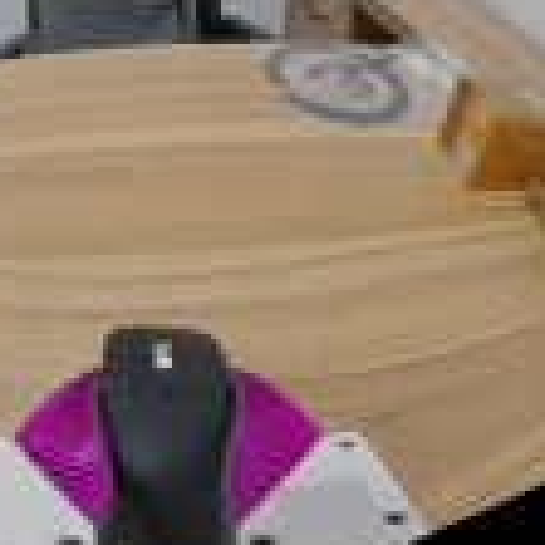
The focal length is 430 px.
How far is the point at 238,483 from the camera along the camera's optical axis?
9.2cm

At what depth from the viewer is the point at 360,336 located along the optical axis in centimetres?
24.6

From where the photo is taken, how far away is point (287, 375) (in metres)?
0.22

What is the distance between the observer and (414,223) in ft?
1.01

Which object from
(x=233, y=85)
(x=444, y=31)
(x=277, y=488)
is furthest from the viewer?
(x=444, y=31)

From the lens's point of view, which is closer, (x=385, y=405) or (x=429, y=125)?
(x=385, y=405)

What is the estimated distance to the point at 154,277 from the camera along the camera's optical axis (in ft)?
0.81

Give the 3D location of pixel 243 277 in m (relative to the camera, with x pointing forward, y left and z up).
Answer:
(0.256, 0.017, -0.003)

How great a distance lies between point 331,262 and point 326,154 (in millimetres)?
110

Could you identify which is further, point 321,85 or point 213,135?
point 321,85

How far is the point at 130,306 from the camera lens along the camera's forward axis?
0.23m

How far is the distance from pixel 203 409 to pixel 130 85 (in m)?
0.35

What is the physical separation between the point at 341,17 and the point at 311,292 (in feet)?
2.59

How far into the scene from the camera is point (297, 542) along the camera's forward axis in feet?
0.24

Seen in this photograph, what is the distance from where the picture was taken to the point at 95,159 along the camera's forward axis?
0.30 m

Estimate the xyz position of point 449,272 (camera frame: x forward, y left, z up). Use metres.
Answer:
(0.286, -0.126, -0.004)

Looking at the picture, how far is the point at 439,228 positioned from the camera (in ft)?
1.02

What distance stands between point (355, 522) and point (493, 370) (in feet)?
0.69

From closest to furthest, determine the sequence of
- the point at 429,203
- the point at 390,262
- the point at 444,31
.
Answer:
the point at 390,262
the point at 429,203
the point at 444,31

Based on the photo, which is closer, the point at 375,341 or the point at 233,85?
the point at 375,341

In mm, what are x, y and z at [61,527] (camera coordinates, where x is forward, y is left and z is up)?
(66, 37, -52)

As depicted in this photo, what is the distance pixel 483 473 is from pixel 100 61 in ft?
1.63

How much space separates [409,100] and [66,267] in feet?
1.22
